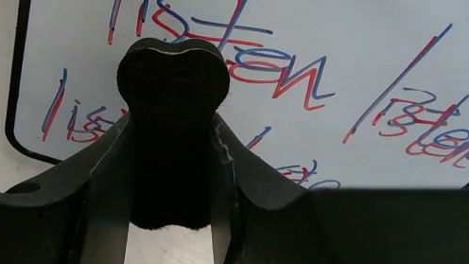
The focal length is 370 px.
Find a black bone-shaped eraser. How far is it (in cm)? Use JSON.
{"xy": [172, 85], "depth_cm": 12.8}
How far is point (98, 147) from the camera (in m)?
0.106
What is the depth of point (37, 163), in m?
0.277
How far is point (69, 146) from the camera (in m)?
0.256
